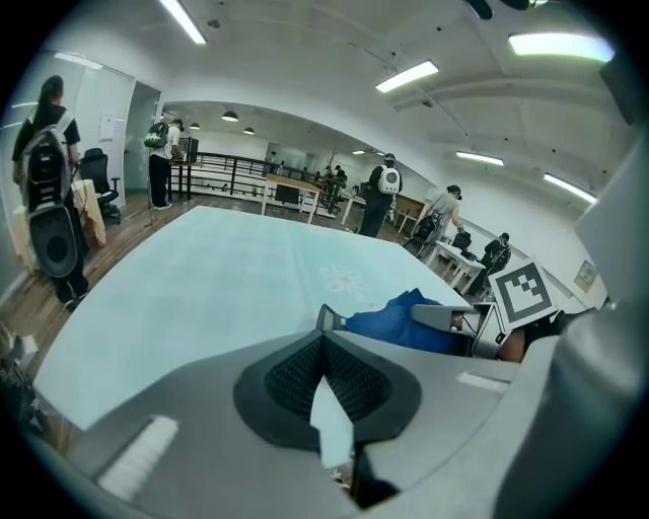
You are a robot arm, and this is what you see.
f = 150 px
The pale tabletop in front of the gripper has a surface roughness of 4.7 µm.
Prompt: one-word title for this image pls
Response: Workshop

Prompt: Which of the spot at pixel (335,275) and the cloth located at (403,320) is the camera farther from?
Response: the spot at pixel (335,275)

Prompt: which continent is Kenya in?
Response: Kenya is in Africa.

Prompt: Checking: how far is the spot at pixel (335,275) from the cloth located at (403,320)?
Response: 23.9 centimetres

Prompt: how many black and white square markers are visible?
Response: Just one

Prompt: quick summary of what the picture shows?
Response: A wrist or gripper camera view of a pale table with a crumpled blue item held by another gripper, and several people with backpacks standing around a large room.

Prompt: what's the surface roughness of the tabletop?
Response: 4.7 µm

